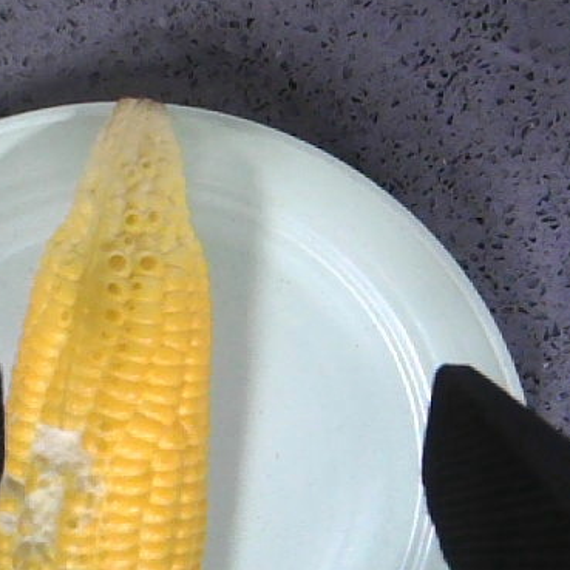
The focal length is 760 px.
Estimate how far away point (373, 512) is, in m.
0.19
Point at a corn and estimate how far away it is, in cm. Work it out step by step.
Location: (122, 346)
Opposite edges: (19, 357), (210, 374)
Span in the image = sqrt((210 - 19)^2 + (374 - 357)^2) = 192 px
Actual span ≈ 3.8 cm
Distance from the camera = focal length * actual span / span in the image = 760 * 3.8 / 192 = 15.0 cm
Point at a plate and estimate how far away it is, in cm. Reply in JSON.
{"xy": [346, 346], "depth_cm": 19.0}
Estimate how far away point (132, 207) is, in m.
0.15
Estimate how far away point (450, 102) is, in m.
0.20
